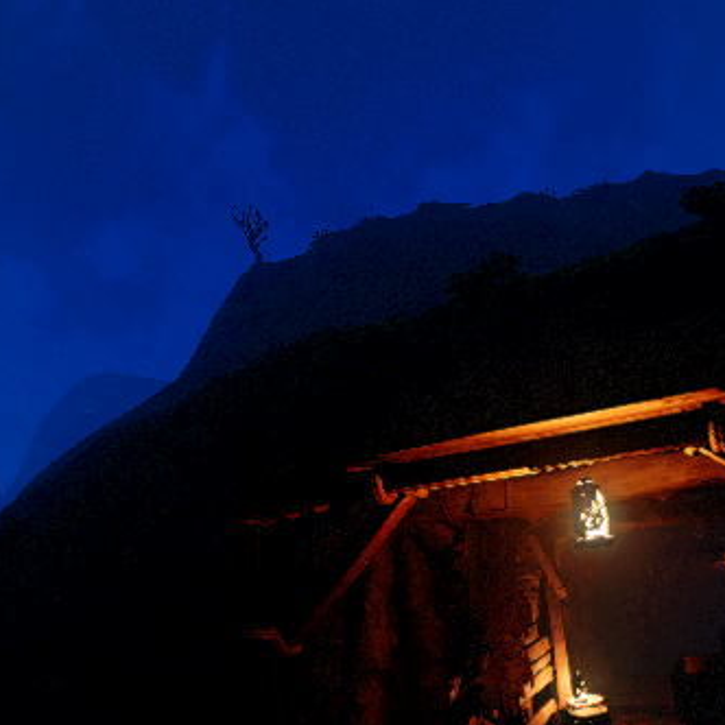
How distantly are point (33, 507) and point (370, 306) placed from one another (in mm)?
20552

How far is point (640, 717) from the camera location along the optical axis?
12.2 meters

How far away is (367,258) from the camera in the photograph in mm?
39039

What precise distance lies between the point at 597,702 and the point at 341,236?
33.7 meters

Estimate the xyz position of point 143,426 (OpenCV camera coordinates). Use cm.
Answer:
(-509, 154, 1658)

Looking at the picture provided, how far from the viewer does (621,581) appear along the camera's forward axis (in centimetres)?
1774

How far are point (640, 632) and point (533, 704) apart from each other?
31.5 feet

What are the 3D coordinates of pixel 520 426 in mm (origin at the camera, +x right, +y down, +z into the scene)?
(1082, 436, 4693)

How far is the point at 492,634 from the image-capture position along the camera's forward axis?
8645 millimetres

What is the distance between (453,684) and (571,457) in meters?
5.62

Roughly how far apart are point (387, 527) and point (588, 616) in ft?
35.8

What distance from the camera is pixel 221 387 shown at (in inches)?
564

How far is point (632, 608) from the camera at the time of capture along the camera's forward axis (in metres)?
18.1

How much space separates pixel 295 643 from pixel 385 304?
1157 inches

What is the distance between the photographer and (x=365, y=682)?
20.9ft

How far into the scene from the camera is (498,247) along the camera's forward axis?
36788mm

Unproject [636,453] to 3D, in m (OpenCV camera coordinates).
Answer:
(1.64, 0.53, 4.05)

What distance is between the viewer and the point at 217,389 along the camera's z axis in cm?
1444
